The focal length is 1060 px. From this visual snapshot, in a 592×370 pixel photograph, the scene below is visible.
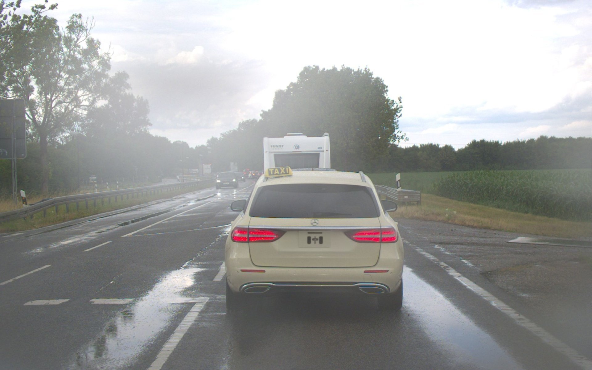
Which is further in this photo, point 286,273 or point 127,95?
point 127,95

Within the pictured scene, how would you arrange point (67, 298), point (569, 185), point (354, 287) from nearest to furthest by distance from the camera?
point (354, 287) → point (67, 298) → point (569, 185)

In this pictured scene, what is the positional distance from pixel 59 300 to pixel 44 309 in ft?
2.74

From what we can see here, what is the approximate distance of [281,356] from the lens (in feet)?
29.1

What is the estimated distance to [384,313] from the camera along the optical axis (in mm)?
10405

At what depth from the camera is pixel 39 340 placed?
969 cm

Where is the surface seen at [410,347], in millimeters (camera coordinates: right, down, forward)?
(1025, 1456, 9330)

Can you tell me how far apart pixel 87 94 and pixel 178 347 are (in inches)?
2041

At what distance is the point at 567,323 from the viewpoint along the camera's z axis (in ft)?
35.4

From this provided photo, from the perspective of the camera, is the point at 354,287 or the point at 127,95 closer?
the point at 354,287

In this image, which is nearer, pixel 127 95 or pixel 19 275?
pixel 19 275

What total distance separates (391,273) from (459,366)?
173 cm

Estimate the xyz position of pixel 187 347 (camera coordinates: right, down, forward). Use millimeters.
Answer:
(-918, 1429, 9145)

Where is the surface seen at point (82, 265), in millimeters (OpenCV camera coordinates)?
(-3501, 1374, 17478)

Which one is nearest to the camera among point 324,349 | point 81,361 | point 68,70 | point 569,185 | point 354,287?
point 81,361

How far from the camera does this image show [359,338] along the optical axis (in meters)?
9.71

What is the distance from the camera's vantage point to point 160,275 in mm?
15517

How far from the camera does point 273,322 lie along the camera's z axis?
395 inches

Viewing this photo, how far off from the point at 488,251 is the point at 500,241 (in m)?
3.38

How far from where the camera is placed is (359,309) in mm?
9959

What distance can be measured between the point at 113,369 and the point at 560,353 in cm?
371

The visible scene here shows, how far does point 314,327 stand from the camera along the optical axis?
10158 millimetres

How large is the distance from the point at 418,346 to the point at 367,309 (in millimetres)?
731
